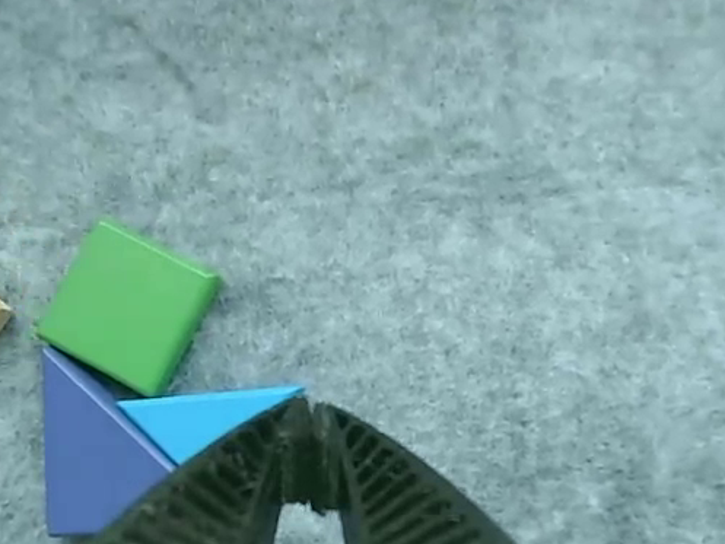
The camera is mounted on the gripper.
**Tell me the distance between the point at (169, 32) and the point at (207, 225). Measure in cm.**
5.7 centimeters

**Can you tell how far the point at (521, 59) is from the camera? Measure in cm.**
18.4 centimeters

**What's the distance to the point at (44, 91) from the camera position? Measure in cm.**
18.6 centimeters

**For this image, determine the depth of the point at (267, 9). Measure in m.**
0.188 meters

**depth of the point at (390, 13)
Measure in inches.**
7.4 inches

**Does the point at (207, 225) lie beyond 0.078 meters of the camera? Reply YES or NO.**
YES

